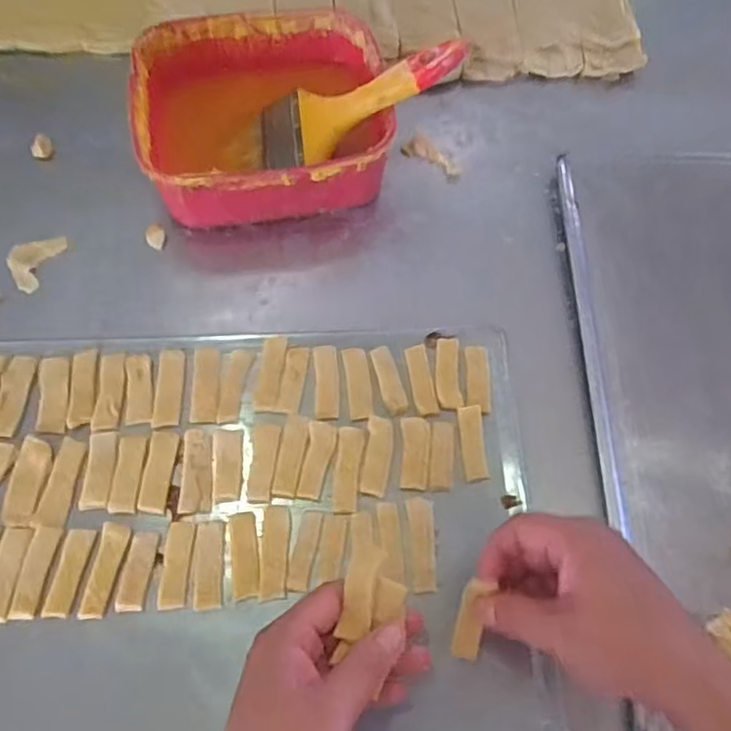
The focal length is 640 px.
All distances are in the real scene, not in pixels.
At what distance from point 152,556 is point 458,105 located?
0.469m

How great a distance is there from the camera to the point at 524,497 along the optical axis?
0.446 m

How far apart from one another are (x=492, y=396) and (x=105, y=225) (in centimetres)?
33.9

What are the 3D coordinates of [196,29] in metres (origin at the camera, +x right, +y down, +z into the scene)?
(-0.141, -0.281, 0.538)

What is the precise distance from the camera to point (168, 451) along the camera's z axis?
452mm

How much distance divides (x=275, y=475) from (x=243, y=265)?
0.586 ft

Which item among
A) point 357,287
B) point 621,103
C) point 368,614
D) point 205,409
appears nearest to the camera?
point 368,614

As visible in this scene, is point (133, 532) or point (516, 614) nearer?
point (516, 614)

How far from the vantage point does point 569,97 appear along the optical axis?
23.91 inches

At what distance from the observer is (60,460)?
1.468 feet

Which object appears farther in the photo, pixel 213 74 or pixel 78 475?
pixel 213 74

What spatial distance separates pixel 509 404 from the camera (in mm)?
470

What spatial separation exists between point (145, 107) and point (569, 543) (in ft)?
1.451

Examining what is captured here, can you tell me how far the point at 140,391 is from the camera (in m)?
0.471

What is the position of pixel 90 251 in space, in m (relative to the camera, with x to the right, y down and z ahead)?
(-0.221, -0.091, 0.517)

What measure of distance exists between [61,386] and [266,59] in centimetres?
32.4

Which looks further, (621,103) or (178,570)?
(621,103)

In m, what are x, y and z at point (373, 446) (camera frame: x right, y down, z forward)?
(0.005, 0.057, 0.455)

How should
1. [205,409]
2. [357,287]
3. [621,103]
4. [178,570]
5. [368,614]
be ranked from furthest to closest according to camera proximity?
[621,103] > [357,287] > [205,409] > [178,570] > [368,614]

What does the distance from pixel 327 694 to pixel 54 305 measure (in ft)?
1.174

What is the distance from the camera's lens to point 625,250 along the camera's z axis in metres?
0.519

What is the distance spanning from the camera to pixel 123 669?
39.1 cm

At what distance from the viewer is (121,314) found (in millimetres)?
498
